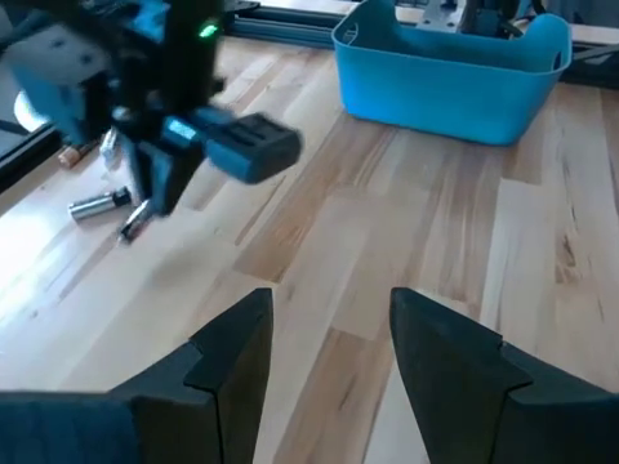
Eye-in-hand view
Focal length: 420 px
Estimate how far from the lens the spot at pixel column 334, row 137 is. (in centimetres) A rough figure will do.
41 cm.
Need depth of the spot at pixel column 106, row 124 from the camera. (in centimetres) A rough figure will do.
21 cm.
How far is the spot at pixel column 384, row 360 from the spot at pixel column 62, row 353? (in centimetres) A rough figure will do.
20 cm.
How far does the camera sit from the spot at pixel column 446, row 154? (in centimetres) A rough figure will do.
39 cm.
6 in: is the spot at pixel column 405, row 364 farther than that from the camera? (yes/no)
No.
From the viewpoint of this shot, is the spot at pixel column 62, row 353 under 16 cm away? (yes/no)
No.
